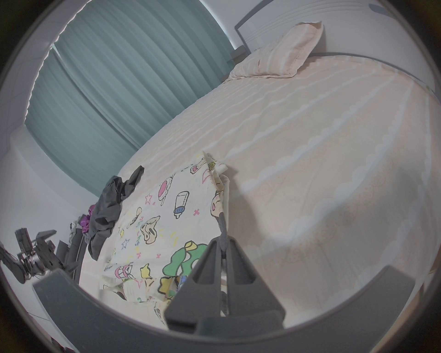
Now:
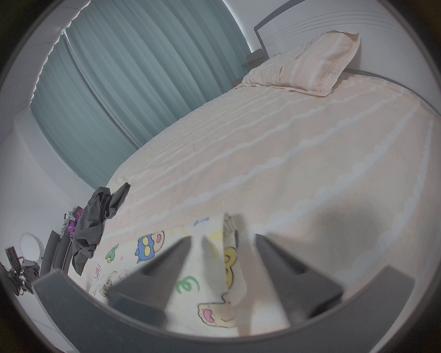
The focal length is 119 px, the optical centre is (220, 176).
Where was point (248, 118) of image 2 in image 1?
[236, 100]
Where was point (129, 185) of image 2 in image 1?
[143, 168]
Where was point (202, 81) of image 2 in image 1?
[193, 80]
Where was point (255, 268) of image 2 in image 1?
[249, 157]
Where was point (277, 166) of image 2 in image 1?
[255, 117]
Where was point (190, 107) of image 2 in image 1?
[184, 105]
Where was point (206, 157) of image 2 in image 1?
[209, 127]
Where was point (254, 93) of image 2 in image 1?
[240, 84]
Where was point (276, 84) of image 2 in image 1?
[256, 74]
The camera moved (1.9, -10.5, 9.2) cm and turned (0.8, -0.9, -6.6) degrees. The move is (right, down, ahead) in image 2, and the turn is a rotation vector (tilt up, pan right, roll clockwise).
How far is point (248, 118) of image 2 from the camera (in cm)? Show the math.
Same point in image 1: (236, 100)
Lens distortion: too large to triangulate
Depth ≈ 29.6 cm
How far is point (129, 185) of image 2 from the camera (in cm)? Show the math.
Same point in image 1: (143, 168)
Lens distortion: too large to triangulate
Depth ≈ 39.8 cm
